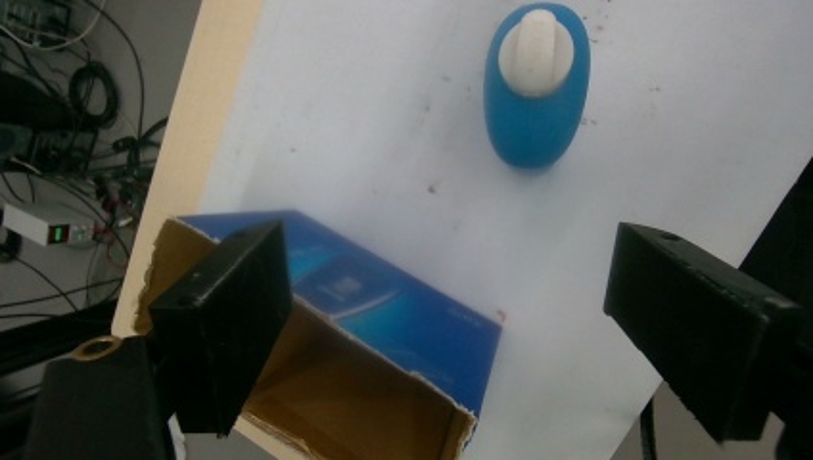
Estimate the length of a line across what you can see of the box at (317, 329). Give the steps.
Real size ≈ 17.5 cm
Opposite edges: (262, 427), (363, 249)
Apparent size = sqrt((363 - 262)^2 + (427 - 249)^2) = 205 px
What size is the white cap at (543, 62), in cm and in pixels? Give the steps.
Real size ≈ 3.2 cm
Opposite edges: (511, 29), (562, 81)
Apparent size = sqrt((562 - 511)^2 + (81 - 29)^2) = 73 px
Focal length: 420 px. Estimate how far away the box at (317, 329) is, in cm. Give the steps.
Distance = focal length * real size / apparent size = 420 * 17.5 / 205 = 35.9 cm
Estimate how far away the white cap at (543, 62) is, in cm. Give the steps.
Distance = focal length * real size / apparent size = 420 * 3.2 / 73 = 18.4 cm
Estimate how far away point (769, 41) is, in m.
0.31
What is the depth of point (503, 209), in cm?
38.0
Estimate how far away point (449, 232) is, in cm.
39.7
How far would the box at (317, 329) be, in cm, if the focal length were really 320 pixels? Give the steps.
Distance = focal length * real size / apparent size = 320 * 17.5 / 205 = 27.3 cm
